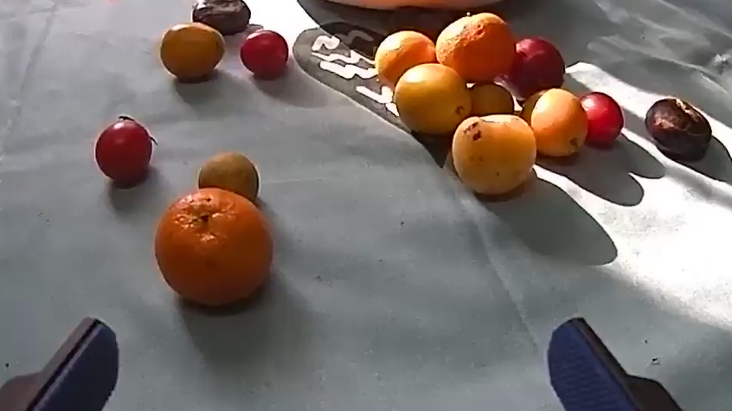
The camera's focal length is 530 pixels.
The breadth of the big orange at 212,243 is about 1.7 in.
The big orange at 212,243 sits 7.3 in from the camera.
